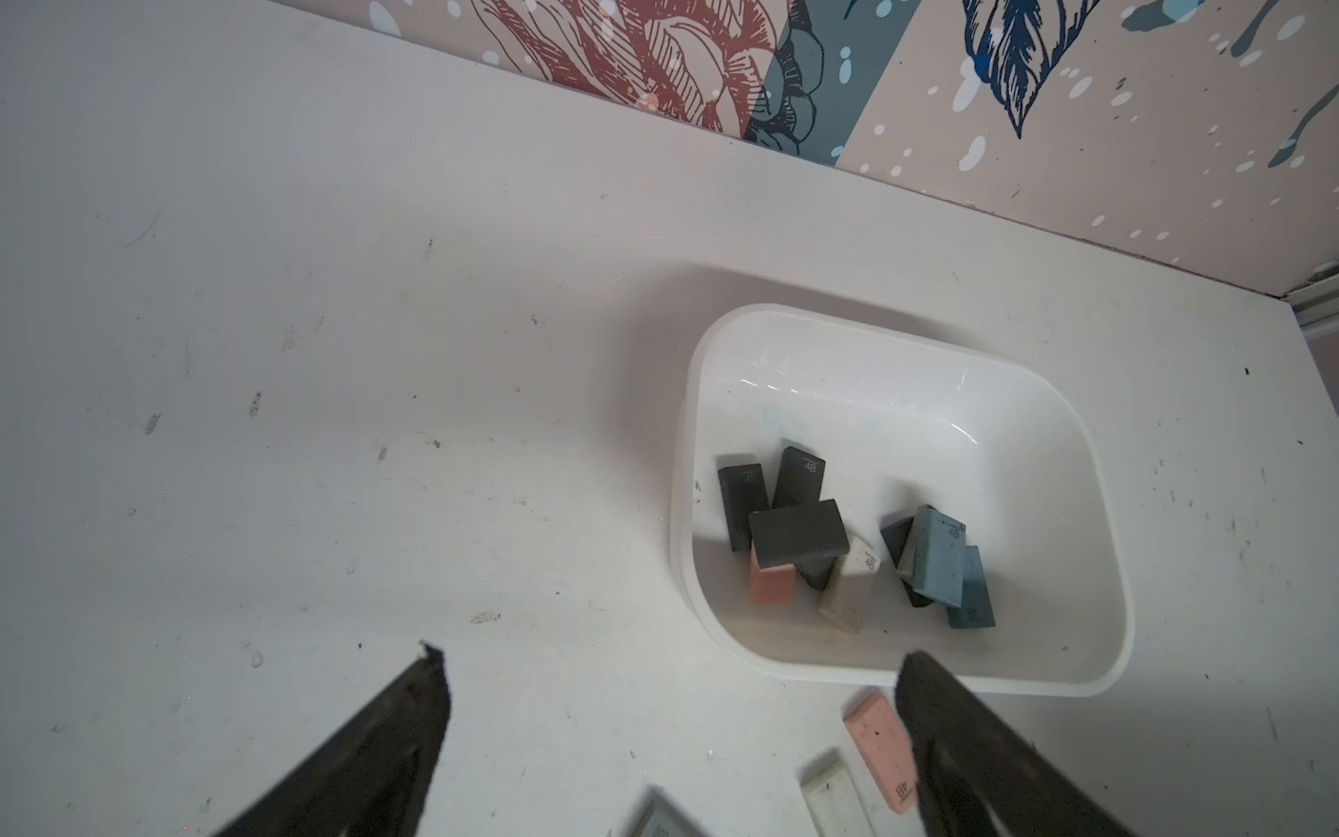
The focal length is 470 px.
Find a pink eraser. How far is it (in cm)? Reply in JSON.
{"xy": [876, 727], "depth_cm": 24.5}
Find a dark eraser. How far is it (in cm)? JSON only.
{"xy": [741, 478], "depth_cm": 26.7}
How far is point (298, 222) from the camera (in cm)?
26.5
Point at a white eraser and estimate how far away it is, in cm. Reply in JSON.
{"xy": [848, 591], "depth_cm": 25.8}
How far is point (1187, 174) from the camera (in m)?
0.424
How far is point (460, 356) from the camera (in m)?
0.264
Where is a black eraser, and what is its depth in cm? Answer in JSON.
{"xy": [797, 533], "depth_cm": 23.2}
